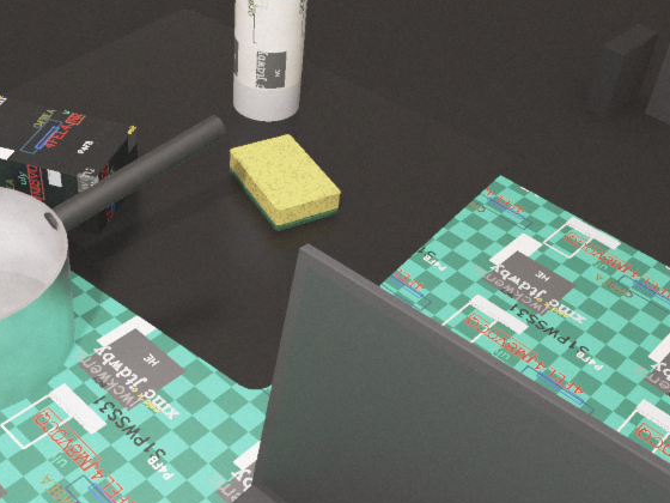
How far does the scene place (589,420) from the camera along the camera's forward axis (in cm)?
48.1

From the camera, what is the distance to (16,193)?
0.76 m

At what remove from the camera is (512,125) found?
252.8 cm

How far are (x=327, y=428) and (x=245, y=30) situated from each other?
1.696ft

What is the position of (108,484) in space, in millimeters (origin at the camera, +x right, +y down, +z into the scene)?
(-163, 168, 676)

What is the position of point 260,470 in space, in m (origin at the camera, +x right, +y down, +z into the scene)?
(-0.053, 0.153, 0.663)

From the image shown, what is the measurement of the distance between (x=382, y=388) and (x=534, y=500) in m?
0.10

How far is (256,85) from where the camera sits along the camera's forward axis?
1013mm

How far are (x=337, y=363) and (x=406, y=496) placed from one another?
9.1 centimetres

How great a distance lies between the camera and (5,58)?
8.413 ft

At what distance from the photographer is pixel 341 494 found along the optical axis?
0.62m

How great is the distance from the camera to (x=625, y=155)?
246.6 centimetres

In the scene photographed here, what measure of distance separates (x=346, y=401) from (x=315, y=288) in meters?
0.07

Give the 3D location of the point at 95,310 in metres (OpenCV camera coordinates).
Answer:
(-0.207, 0.051, 0.802)

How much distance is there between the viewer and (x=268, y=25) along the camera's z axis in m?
0.96

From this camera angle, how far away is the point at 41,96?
1.04 meters
